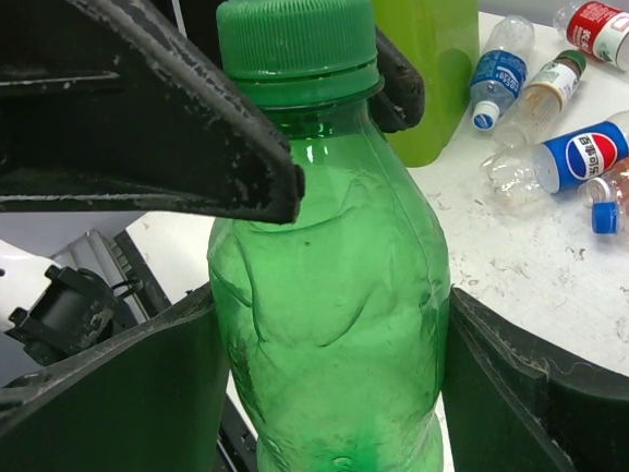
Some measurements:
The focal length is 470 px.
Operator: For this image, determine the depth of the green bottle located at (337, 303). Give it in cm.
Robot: 9.5
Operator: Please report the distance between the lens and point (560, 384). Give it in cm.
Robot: 6.9
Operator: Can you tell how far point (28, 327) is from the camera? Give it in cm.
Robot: 42.3
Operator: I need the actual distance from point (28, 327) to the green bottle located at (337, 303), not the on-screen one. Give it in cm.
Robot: 41.9
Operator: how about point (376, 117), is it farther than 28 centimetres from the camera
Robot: No.
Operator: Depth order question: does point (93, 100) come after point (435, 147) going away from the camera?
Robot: No.
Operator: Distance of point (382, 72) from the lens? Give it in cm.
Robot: 10.9
